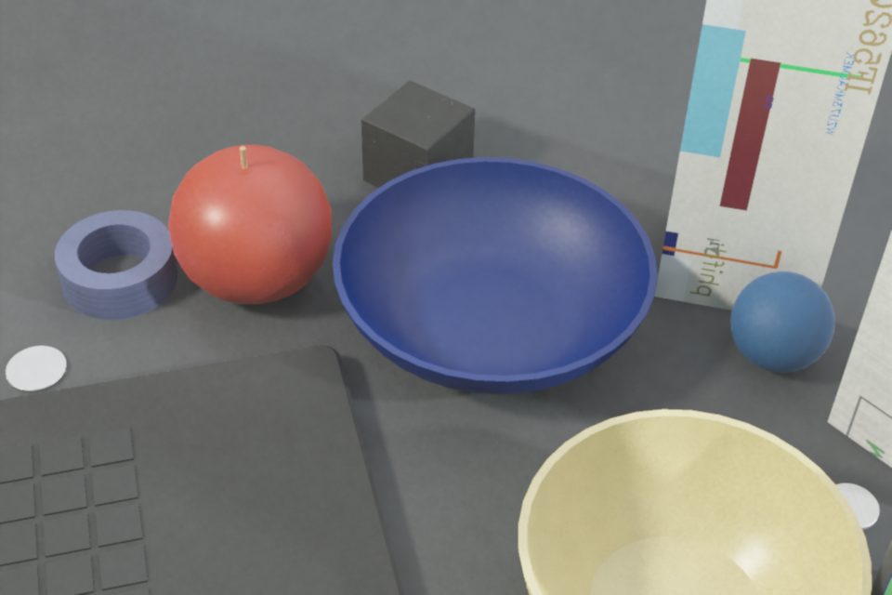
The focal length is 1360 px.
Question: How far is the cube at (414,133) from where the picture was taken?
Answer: About 0.634 metres

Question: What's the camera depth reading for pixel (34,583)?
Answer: About 0.488 metres

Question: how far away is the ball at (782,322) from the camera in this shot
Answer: About 0.555 metres

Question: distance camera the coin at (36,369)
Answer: About 0.575 metres

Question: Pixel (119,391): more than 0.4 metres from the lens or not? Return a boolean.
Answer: True

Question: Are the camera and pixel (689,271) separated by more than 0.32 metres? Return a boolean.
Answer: True

